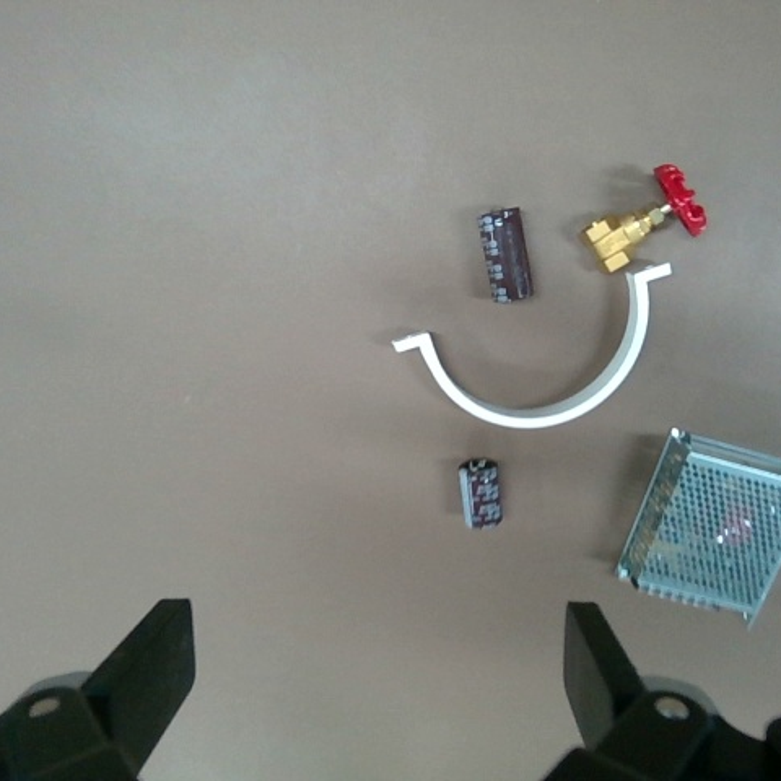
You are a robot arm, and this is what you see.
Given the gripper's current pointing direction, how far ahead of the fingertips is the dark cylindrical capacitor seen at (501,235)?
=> 27.4 centimetres
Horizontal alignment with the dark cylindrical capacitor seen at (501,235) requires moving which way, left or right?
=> right
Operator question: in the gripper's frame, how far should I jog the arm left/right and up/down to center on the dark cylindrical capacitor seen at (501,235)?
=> right: 6.6 centimetres / up: 14.8 centimetres
